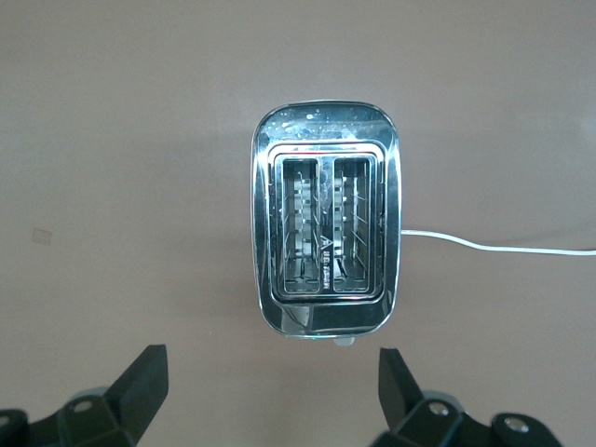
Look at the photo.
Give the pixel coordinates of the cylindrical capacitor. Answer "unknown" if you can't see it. unknown
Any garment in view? No
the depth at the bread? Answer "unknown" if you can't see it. unknown
Locate a toaster and estimate the distance from the camera (centimeters). Answer "unknown" if you can't see it. (324,234), 37.5 centimeters
Q: distance between the spot at pixel (88,142) and the spot at pixel (297,161)? Close to 36.5 centimeters.
How far does the spot at pixel (141,403) sit from the spot at pixel (154,105)? roughly 50.0 centimeters
